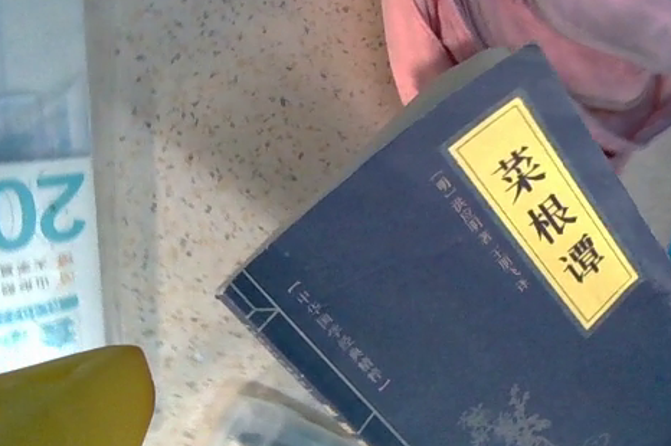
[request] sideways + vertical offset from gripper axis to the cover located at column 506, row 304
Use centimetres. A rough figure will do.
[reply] It's 3 centimetres right and 6 centimetres down in the gripper's frame.
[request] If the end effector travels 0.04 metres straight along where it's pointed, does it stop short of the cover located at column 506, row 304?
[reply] Yes
